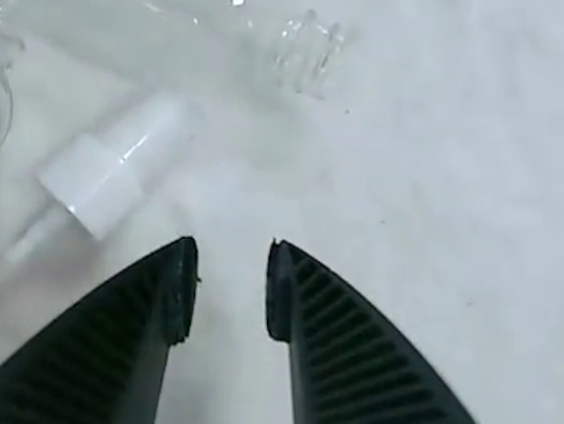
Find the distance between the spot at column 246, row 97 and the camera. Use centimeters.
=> 18.3cm
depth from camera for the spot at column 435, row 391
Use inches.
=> 3.7in
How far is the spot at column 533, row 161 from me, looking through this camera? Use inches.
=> 7.0in
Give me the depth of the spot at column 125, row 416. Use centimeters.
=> 9.3cm
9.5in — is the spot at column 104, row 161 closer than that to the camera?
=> yes
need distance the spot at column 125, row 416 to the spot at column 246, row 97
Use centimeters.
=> 11.0cm
